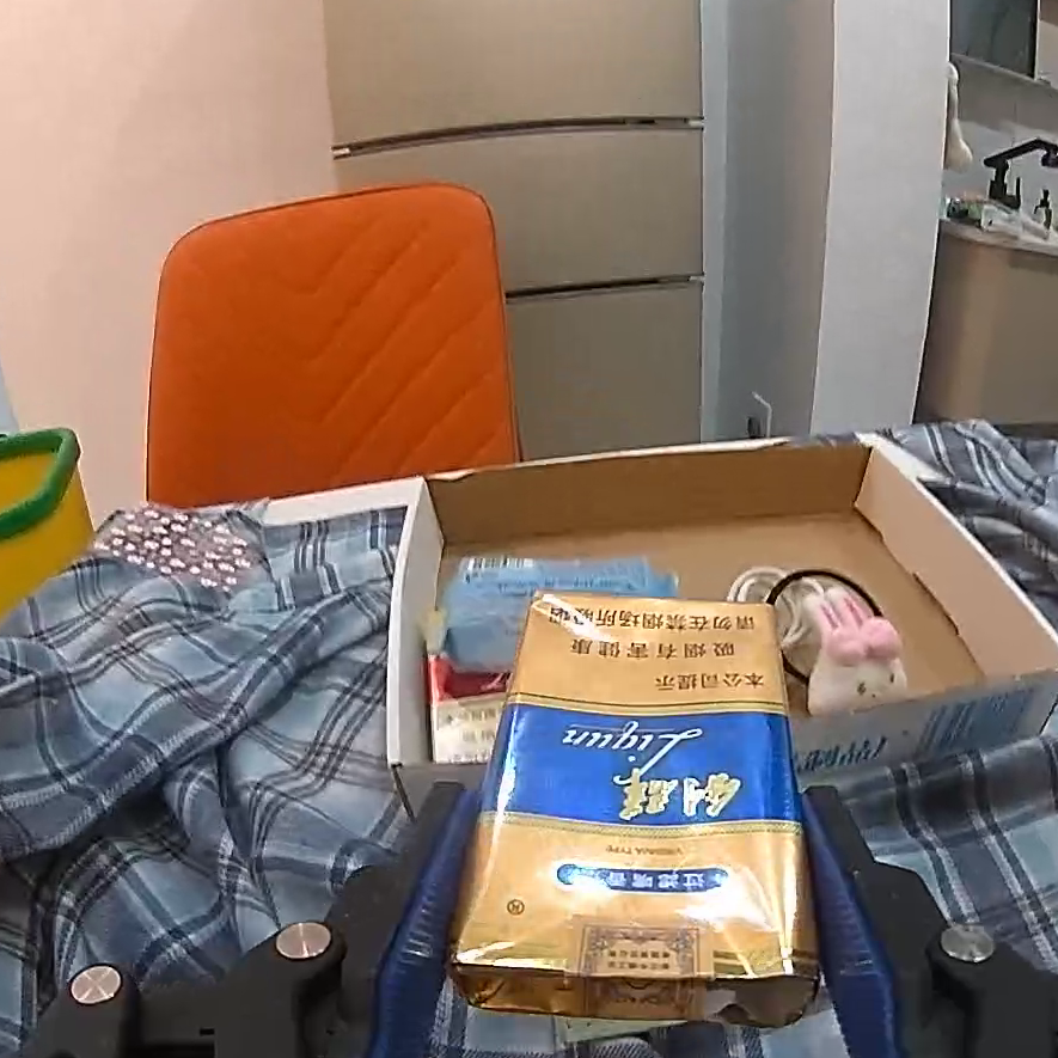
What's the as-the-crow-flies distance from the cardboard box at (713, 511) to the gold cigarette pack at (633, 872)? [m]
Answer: 0.290 meters
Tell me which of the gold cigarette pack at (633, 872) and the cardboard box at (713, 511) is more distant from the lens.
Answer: the cardboard box
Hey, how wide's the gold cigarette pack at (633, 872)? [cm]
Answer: 5.1 centimeters
